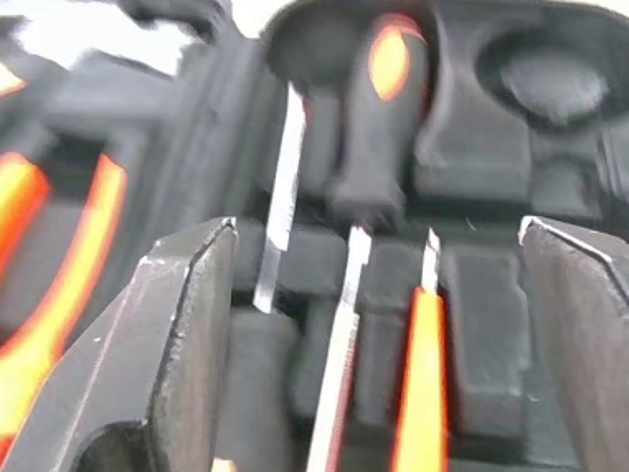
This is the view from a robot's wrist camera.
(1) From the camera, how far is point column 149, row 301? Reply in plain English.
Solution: It's roughly 8.1 cm from the lens.
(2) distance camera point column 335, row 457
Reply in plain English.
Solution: Somewhere near 15.4 cm.
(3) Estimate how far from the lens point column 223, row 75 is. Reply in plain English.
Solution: About 22.3 cm.
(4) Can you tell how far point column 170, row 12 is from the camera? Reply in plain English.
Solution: Point column 170, row 12 sits about 25.2 cm away.
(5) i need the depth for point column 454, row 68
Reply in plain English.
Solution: Close to 22.2 cm.
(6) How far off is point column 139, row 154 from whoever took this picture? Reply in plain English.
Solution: 20.2 cm or so.
